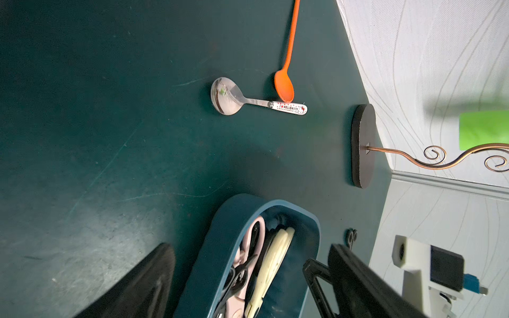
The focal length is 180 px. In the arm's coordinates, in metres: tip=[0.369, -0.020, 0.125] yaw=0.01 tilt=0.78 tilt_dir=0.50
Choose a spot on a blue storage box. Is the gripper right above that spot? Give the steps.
Blue storage box: pixel (237, 213)
Going straight down, the gripper lands at: (178, 196)
Gap right in the image ≈ 0.041 m
Gap up in the image ≈ -0.013 m
Image right, in the arm's axes = (cos(yaw), sin(yaw)) = (cos(0.01), sin(0.01)) = (1.000, 0.010)
Image up, in the arm's axes = (-sin(yaw), cos(yaw)) = (-0.010, 1.000)
Move = gap right × image right + gap up × image up = 0.041 × (1.000, 0.010) + (-0.013) × (-0.010, 1.000) = (0.041, -0.013) m
Goal = tip + move = (0.369, -0.020) + (0.041, -0.013) = (0.410, -0.033) m
Distance to move = √(0.041² + (-0.013)²) = 0.043 m
Lined up (within 0.02 m)? 0.043 ≥ 0.02, so no
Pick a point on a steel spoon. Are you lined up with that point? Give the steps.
Steel spoon: pixel (228, 100)
Going straight down, the gripper lands at: (178, 196)
Gap right in the image ≈ 0.050 m
Gap up in the image ≈ 0.092 m
Image right, in the arm's axes = (cos(yaw), sin(yaw)) = (cos(0.01), sin(0.01)) = (1.000, 0.010)
Image up, in the arm's axes = (-sin(yaw), cos(yaw)) = (-0.010, 1.000)
Move = gap right × image right + gap up × image up = 0.050 × (1.000, 0.010) + 0.092 × (-0.010, 1.000) = (0.049, 0.092) m
Goal = tip + move = (0.369, -0.020) + (0.049, 0.092) = (0.418, 0.072) m
Distance to move = √(0.049² + 0.092²) = 0.104 m
Lined up (within 0.02 m)? 0.104 ≥ 0.02, so no
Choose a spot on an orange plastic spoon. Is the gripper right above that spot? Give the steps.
Orange plastic spoon: pixel (283, 85)
Going straight down, the gripper lands at: (178, 196)
Gap right in the image ≈ 0.146 m
Gap up in the image ≈ 0.120 m
Image right, in the arm's axes = (cos(yaw), sin(yaw)) = (cos(0.01), sin(0.01)) = (1.000, 0.010)
Image up, in the arm's axes = (-sin(yaw), cos(yaw)) = (-0.010, 1.000)
Move = gap right × image right + gap up × image up = 0.146 × (1.000, 0.010) + 0.120 × (-0.010, 1.000) = (0.145, 0.121) m
Goal = tip + move = (0.369, -0.020) + (0.145, 0.121) = (0.514, 0.101) m
Distance to move = √(0.145² + 0.121²) = 0.189 m
Lined up (within 0.02 m)? 0.189 ≥ 0.02, so no
